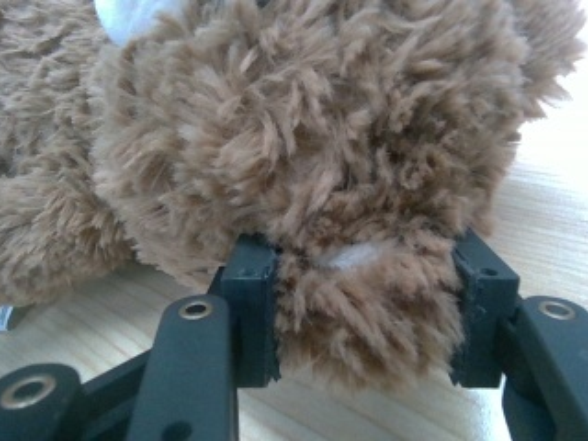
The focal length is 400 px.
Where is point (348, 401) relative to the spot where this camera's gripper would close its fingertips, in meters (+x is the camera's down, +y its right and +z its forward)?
(0.048, 0.001, 0.008)

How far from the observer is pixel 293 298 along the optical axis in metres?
0.07

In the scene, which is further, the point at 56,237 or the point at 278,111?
the point at 56,237

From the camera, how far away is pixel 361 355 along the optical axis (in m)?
0.07

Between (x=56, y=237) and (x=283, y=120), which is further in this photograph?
(x=56, y=237)

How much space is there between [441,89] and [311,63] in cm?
2.4

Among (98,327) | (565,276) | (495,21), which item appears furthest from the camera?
(98,327)

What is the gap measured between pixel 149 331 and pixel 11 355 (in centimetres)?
6.6

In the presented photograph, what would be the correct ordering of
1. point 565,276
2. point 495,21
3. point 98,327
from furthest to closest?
point 98,327, point 565,276, point 495,21

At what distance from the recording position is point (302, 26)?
7.1 cm

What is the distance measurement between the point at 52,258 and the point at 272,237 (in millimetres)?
103

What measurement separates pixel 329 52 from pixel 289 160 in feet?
0.07

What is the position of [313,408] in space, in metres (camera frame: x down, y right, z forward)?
(0.057, 0.006, 0.121)

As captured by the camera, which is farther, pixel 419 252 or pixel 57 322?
pixel 57 322

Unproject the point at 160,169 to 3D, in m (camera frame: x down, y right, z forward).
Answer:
(-0.010, -0.027, 0.084)

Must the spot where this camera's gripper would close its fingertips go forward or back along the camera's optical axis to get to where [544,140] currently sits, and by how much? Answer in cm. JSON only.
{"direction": "forward", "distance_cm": 5.5}

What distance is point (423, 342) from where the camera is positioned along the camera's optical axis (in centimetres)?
7.4

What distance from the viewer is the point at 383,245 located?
0.08 m

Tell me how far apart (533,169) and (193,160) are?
0.14 metres

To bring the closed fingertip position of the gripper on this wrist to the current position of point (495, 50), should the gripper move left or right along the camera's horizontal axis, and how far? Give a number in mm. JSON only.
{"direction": "right", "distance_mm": 21}

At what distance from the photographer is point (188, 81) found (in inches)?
3.10

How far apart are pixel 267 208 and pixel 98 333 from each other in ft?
0.43

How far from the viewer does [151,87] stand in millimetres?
82

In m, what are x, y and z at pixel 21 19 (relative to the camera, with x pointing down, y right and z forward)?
(-0.080, -0.108, 0.165)

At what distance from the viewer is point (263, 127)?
74 millimetres

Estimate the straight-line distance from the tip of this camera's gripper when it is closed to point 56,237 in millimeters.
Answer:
100

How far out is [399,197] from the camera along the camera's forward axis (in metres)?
0.08
